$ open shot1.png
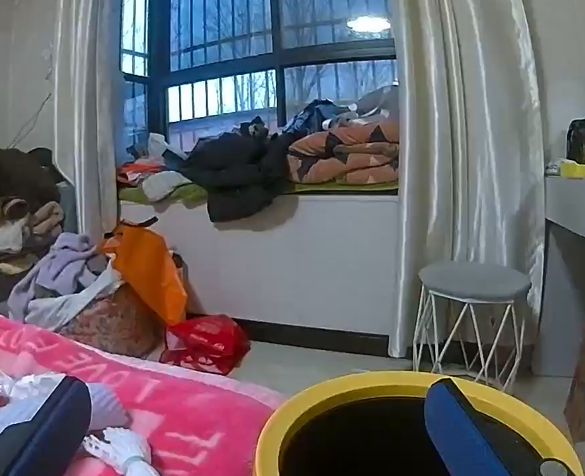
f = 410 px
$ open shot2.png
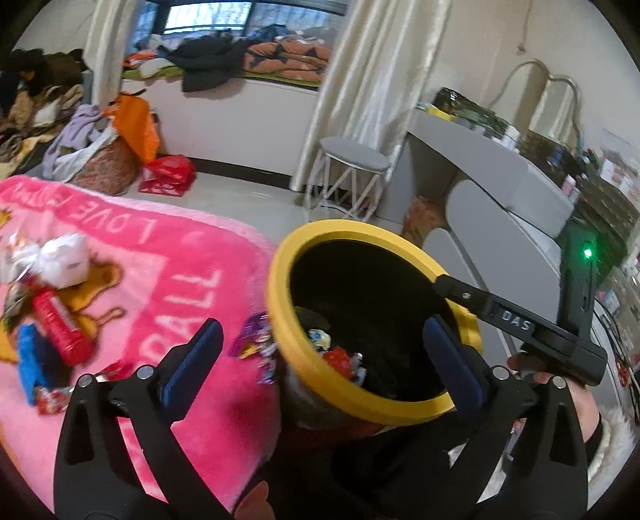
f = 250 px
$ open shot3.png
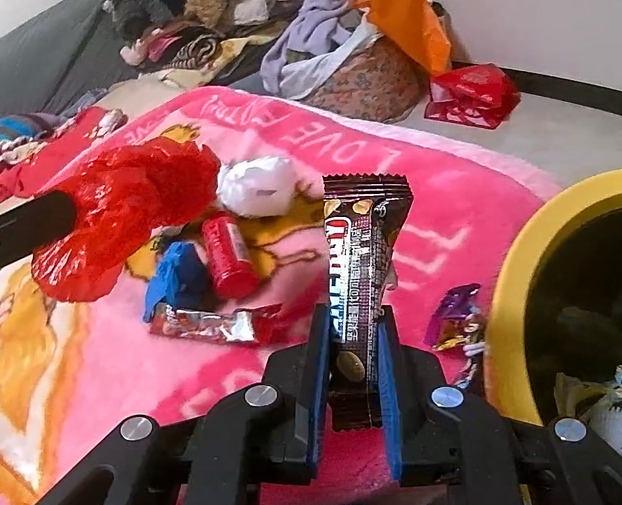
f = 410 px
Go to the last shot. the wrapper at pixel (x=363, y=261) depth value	0.12 m
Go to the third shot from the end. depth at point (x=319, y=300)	1.68 m
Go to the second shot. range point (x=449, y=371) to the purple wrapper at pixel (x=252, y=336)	0.15 m
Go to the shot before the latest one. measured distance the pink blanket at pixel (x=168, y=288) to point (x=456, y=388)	0.26 m
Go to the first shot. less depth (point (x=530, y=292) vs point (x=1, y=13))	point (x=530, y=292)
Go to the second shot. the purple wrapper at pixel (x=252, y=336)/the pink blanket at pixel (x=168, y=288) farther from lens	the pink blanket
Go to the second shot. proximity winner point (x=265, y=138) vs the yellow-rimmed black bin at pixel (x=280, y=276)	the yellow-rimmed black bin at pixel (x=280, y=276)
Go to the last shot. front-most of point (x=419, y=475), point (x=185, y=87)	point (x=419, y=475)
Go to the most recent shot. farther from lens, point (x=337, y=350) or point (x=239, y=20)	point (x=239, y=20)
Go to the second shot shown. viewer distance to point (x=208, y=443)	0.13 m
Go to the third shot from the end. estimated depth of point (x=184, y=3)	2.54 m
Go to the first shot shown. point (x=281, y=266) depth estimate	1.72 m
